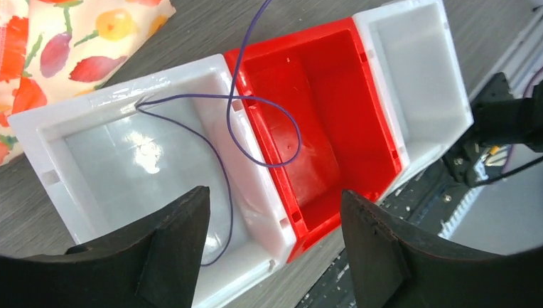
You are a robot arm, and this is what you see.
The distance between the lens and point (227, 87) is 203 mm.
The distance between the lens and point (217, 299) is 234 mm.
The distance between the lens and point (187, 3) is 269 mm.
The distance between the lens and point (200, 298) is 232 mm.
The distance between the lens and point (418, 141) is 374 mm.
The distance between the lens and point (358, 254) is 114 mm.
